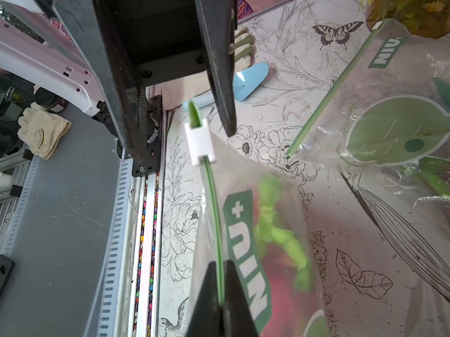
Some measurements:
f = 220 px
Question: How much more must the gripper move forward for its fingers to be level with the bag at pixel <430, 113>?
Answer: ~19.0cm

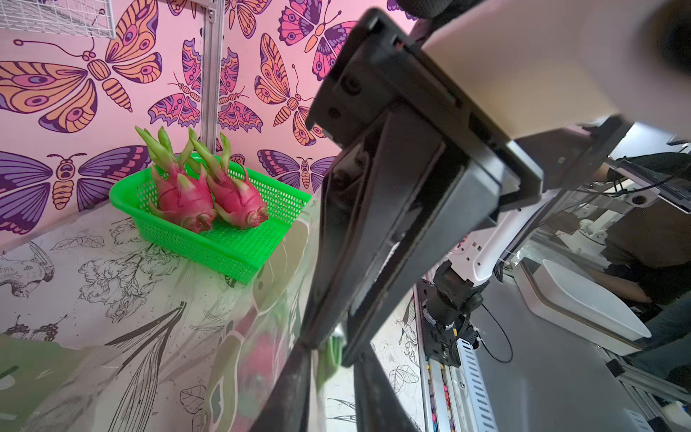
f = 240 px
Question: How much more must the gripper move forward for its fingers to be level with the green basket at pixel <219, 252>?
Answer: ~26.3cm

